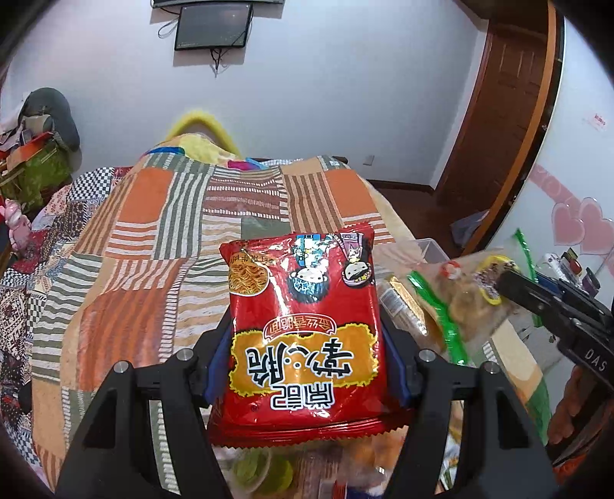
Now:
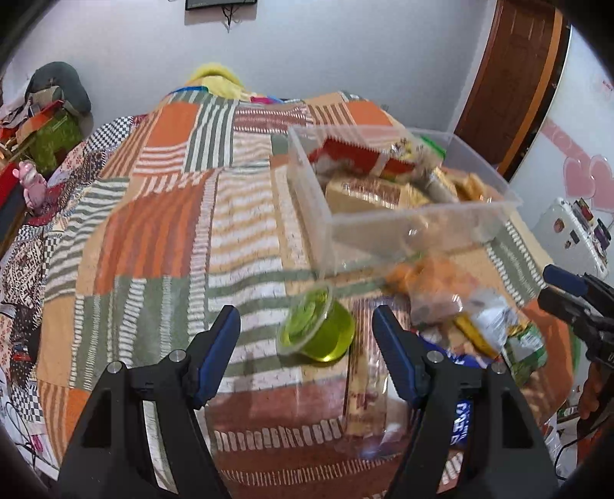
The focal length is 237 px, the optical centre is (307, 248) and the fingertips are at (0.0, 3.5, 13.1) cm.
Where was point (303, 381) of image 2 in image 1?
out of view
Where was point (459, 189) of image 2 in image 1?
[427, 318]
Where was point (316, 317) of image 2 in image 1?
[258, 476]
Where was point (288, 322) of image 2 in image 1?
[237, 467]
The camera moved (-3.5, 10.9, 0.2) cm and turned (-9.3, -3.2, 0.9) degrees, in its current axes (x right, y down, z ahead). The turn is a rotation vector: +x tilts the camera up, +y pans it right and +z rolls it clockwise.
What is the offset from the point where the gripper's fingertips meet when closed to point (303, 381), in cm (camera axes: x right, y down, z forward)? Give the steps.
Match in image 1: out of view, so can't triangulate
Estimated depth ≈ 14.8 cm
Right of the camera ≈ -0.3 cm
Down from the camera ≈ 9.3 cm
Offset = (right, down, depth) - fingertips = (-0.3, 9.3, 14.8) - (0.0, 3.5, 13.1) = (-0.3, 5.8, 1.7) cm
Would the fingertips close on that exact spot? no
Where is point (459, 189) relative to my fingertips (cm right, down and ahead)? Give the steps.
Match in image 1: (427, 318)
Lens distortion: too large to triangulate
Estimated depth ≈ 23.3 cm
Right of the camera ≈ 18.0 cm
Down from the camera ≈ -7.1 cm
Offset = (right, down, depth) - fingertips = (18.0, -7.1, 23.3) - (0.0, 3.5, 13.1) = (18.0, -10.6, 10.2) cm
Would the fingertips close on that exact spot? no
